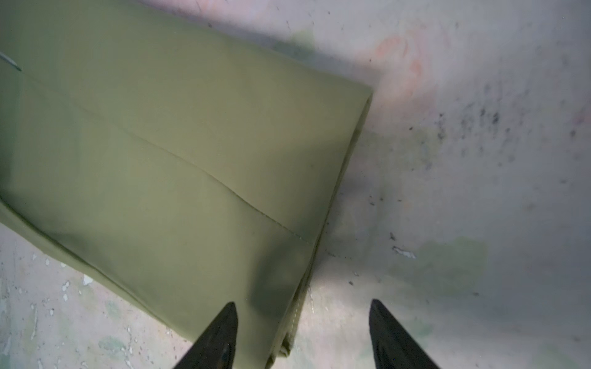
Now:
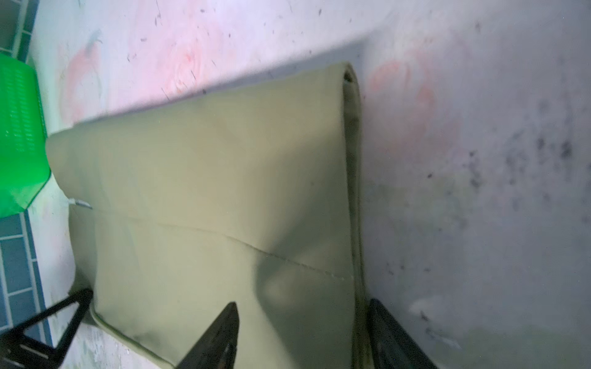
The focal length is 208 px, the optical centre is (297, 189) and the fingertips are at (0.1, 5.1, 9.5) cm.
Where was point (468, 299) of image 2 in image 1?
[425, 221]
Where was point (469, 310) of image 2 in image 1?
[424, 229]
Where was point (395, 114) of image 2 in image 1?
[392, 78]
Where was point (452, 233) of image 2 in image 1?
[421, 172]
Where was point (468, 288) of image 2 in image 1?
[426, 213]
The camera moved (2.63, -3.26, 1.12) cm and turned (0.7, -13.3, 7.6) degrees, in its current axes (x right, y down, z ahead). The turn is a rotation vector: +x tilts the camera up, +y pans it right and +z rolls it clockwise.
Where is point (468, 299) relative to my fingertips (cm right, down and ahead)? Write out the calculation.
In image 1: (425, 221)
Lens distortion: small
With the camera's turn undone = (425, 221) rotated by (-0.7, 13.3, -7.6) degrees = (509, 206)
Parallax in y = 206 − 299 = -93 px
Pixels from centre = 206 − 189 = 17 px
Depth = (focal length × move down − pixels from centre × move ahead) ÷ parallax = (208 × (-3.26) − 17 × 1.12) ÷ (-93) = (-678.08 − 19.04) ÷ (-93) = -697.12 ÷ (-93) = 7.5 cm
Right of the camera ≈ 6.2 cm
Down from the camera ≈ 3.7 cm
Offset = (right, down, depth) − fingertips = (6.2, 3.7, 7.5) − (0.1, 5.1, 9.5) = (6.1, -1.4, -2.0) cm
Between the fingers? no
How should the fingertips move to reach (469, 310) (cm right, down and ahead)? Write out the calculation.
In image 1: (424, 229)
Lens distortion: small
With the camera's turn undone = (424, 229) rotated by (-0.7, 13.3, -7.6) degrees = (509, 216)
Parallax in y = 216 − 310 = -94 px
Pixels from centre = 216 − 189 = 27 px
Depth = (focal length × move down − pixels from centre × move ahead) ÷ parallax = (208 × (-3.26) − 27 × 1.12) ÷ (-94) = (-678.08 − 30.24) ÷ (-94) = -708.32 ÷ (-94) = 7.5 cm
Right of the camera ≈ 6.3 cm
Down from the camera ≈ 4.1 cm
Offset = (right, down, depth) − fingertips = (6.3, 4.1, 7.5) − (0.1, 5.1, 9.5) = (6.2, -1.0, -2.0) cm
Between the fingers? no
